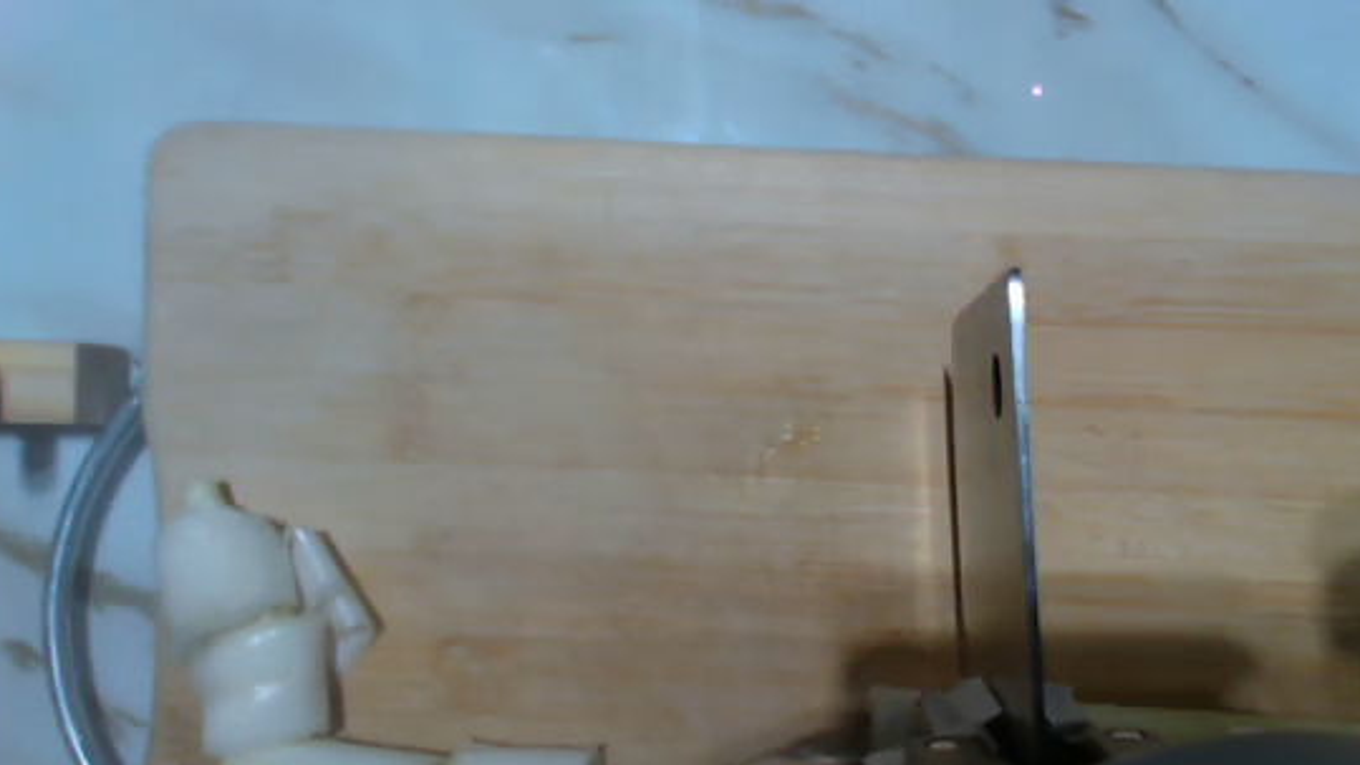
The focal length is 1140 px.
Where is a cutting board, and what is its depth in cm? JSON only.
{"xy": [553, 362], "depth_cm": 27.1}
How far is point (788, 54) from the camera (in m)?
0.291
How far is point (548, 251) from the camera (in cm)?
27.1
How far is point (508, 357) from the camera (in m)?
0.271
